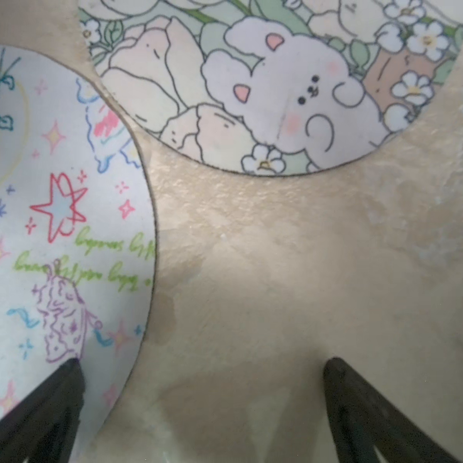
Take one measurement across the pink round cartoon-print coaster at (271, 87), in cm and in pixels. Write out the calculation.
Actual size ≈ 14.7 cm
Opposite edges: (107, 87), (440, 87)
Size in pixels = 440 − 107 = 333 px
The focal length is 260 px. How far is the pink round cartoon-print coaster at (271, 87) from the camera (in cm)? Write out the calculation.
Depth = focal length × actual size / size in pixels = 260 × 14.7 / 333 = 11.5 cm
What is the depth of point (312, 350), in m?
0.102
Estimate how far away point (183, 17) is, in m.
0.120
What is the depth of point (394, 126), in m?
0.111
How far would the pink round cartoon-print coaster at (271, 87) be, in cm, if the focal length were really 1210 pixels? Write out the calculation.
Depth = focal length × actual size / size in pixels = 1210 × 14.7 / 333 = 53.4 cm
